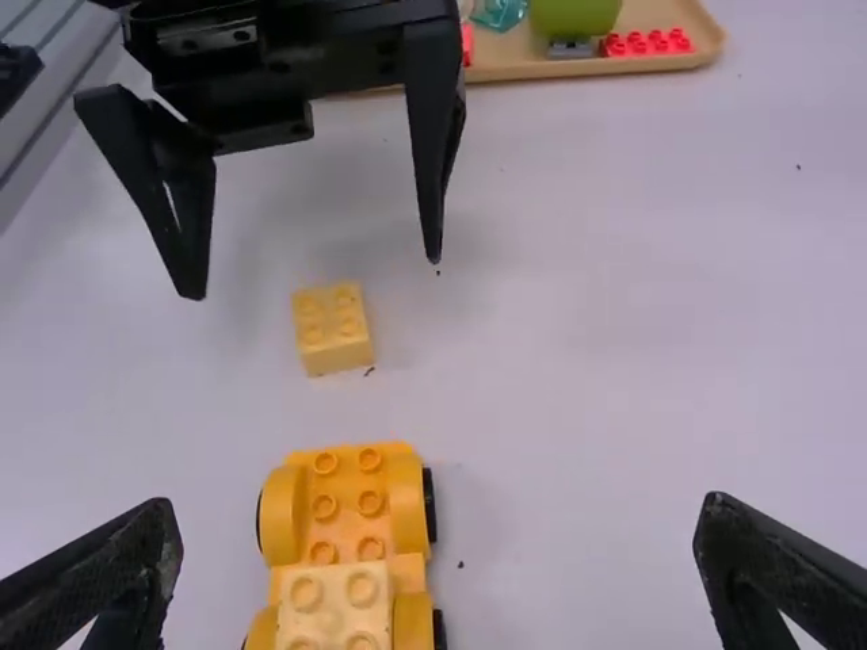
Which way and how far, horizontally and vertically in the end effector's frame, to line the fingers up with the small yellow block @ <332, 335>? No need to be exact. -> You'd move 46 millimeters to the left and 30 millimeters down.
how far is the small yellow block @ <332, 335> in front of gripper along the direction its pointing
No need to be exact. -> 139 millimeters from the fingertips.
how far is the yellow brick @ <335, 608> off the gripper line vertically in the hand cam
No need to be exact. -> Go 63 millimeters down.
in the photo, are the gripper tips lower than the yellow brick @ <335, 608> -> No.
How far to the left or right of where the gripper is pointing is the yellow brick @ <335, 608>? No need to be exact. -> Probably 29 millimeters to the left.
